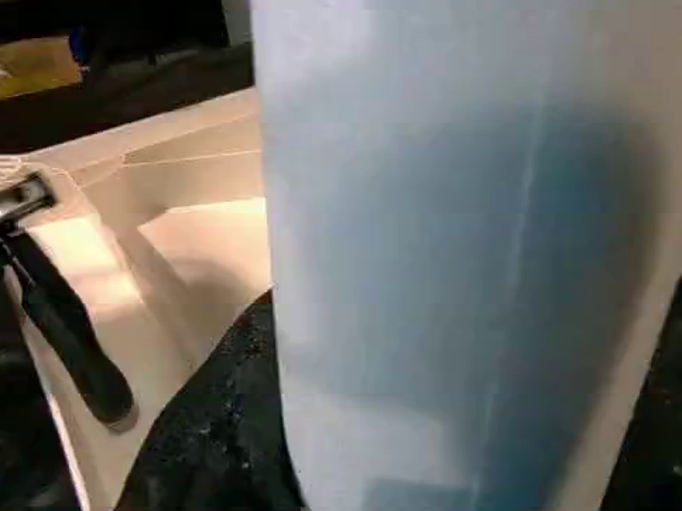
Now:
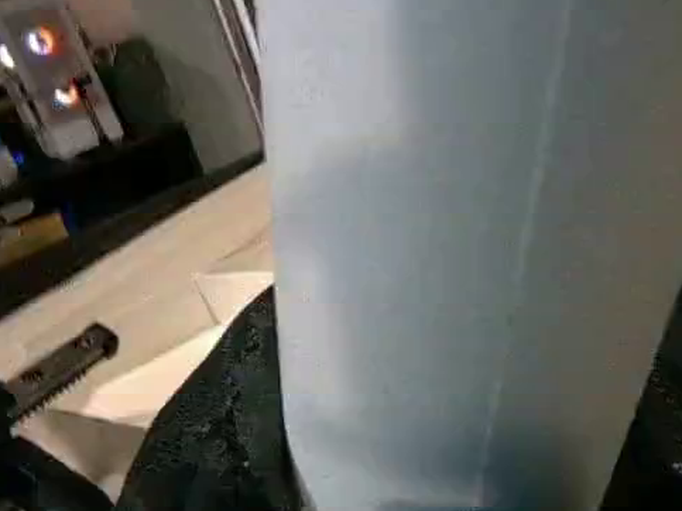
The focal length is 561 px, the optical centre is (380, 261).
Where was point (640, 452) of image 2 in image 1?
on the gripper
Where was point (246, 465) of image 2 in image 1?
on the gripper
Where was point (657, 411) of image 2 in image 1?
on the gripper
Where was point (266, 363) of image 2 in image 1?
on the gripper
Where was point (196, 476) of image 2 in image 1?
on the gripper
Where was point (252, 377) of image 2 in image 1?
on the gripper
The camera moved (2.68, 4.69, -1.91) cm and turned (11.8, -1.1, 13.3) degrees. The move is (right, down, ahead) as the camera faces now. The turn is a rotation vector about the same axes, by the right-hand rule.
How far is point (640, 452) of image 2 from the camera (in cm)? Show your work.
Same point in image 1: it moves with the camera, so can't triangulate
Depth ≈ 6.8 cm
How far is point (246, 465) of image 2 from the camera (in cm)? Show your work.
Same point in image 1: it moves with the camera, so can't triangulate
Depth ≈ 6.4 cm
